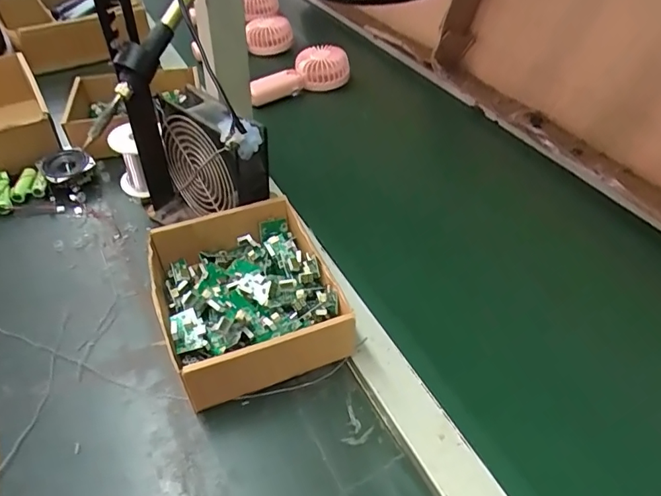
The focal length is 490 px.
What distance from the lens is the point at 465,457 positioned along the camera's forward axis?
13.96 inches

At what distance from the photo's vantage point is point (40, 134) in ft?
1.975

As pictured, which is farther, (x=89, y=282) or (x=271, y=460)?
(x=89, y=282)

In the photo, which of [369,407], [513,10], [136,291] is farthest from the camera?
[513,10]

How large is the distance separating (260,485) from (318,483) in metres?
0.040

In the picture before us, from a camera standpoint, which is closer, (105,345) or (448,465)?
(448,465)

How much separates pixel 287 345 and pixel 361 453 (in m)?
0.093

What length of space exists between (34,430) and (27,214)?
0.897ft

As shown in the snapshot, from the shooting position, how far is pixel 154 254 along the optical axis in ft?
1.472

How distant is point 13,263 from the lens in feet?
1.643

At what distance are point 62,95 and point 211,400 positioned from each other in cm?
65.5

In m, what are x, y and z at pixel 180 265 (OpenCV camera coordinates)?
(-0.141, 0.016, 0.464)

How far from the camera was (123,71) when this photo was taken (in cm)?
42.2

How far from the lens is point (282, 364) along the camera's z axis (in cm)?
38.0

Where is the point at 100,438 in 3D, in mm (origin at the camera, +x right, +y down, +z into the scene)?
(-168, 139, 362)

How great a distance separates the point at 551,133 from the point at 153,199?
1.683 feet

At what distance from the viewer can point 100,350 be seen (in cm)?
41.7

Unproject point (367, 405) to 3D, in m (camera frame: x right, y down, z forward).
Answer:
(0.028, 0.122, 0.384)

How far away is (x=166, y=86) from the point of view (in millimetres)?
667

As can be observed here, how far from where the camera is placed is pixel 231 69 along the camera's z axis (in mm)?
527

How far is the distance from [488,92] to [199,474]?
0.656m

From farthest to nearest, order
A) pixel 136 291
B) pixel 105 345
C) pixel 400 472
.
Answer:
1. pixel 136 291
2. pixel 105 345
3. pixel 400 472

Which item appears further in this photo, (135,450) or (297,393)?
(297,393)
